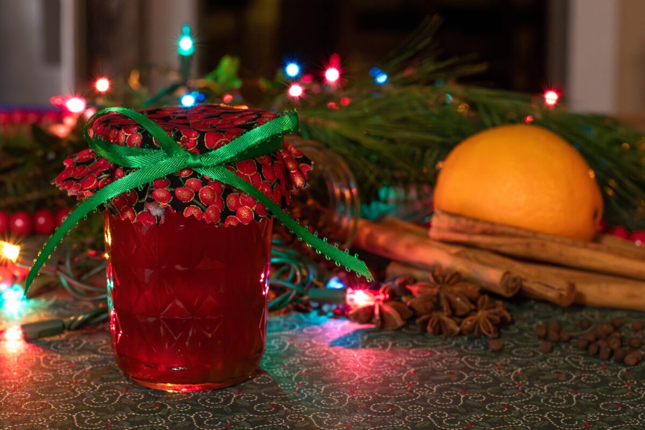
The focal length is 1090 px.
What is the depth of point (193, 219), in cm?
42.8
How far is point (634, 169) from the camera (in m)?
0.68
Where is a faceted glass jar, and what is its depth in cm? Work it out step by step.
Location: (187, 300)
Endpoints: (168, 210), (206, 388)
Size in pixels = √((206 - 168)² + (388 - 210)²) = 182 px
Actual size ≈ 7.3 cm
Depth = focal length · actual size / size in pixels = 1090 · 7.3 / 182 = 43.7 cm
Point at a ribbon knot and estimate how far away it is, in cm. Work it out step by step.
Location: (200, 164)
Endpoints: (89, 144), (362, 262)
Size in pixels = √((362 - 89)² + (262 - 144)²) = 297 px
Actual size ≈ 11.5 cm
Depth = focal length · actual size / size in pixels = 1090 · 11.5 / 297 = 42.2 cm
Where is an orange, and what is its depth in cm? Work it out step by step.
Location: (522, 183)
Endpoints: (442, 165), (602, 199)
Size in pixels = √((602 - 442)² + (199 - 165)²) = 164 px
Actual size ≈ 8.6 cm
Depth = focal length · actual size / size in pixels = 1090 · 8.6 / 164 = 57.2 cm
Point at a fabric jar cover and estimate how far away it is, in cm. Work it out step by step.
Location: (186, 180)
Endpoints: (65, 166), (309, 168)
Size in pixels = √((309 - 65)² + (168 - 166)²) = 244 px
Actual size ≈ 9.5 cm
Depth = focal length · actual size / size in pixels = 1090 · 9.5 / 244 = 42.4 cm
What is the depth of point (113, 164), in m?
0.43
